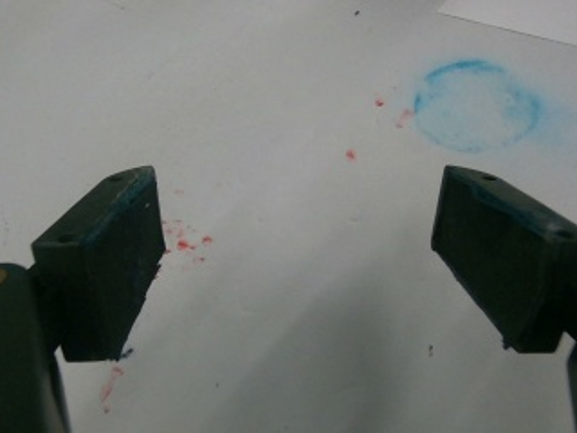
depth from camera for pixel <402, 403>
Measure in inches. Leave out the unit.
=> 4.5
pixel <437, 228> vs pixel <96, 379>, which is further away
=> pixel <96, 379>
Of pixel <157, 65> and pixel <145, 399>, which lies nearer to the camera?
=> pixel <145, 399>
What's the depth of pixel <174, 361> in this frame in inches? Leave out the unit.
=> 5.3
